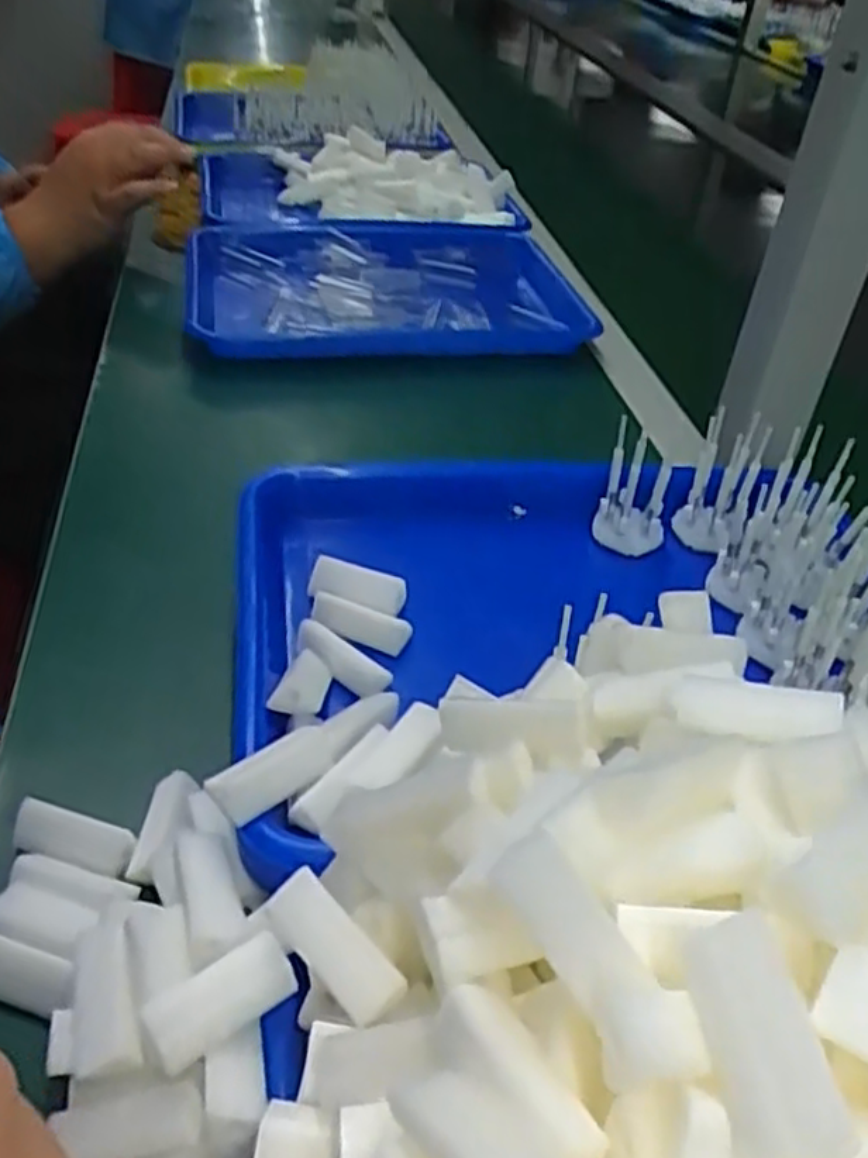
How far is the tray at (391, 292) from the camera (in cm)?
81.3
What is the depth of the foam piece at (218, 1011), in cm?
28.1
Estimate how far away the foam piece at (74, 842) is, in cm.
35.9
